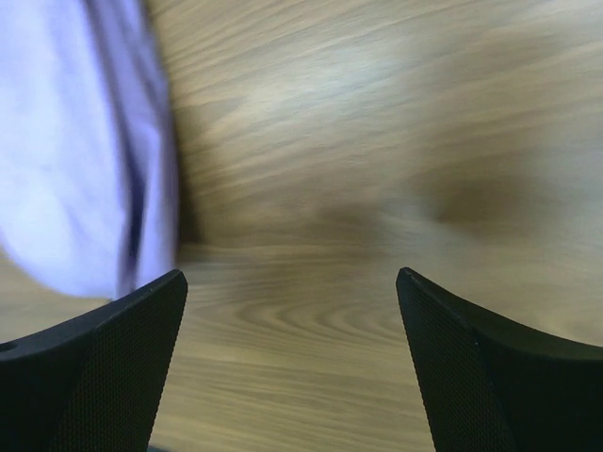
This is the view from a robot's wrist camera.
**How far the fingers are from the cloth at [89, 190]? Answer in cm. Format: JSON**
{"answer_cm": 16.7}

